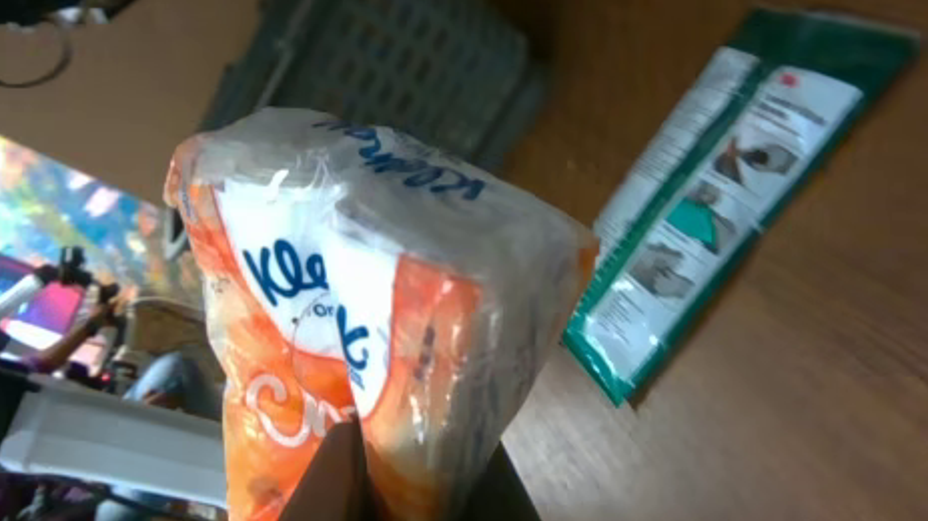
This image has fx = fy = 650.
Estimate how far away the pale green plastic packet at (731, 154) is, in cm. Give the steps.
Real size ≈ 30.8 cm
Opposite edges: (572, 349), (846, 16)
Size in pixels = √((846 - 572)² + (349 - 16)²) = 431 px
Depth = focal length × real size / size in pixels = 650 × 30.8 / 431 = 46.5 cm
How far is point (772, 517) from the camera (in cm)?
35.9
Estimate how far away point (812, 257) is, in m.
0.40
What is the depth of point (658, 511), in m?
0.42
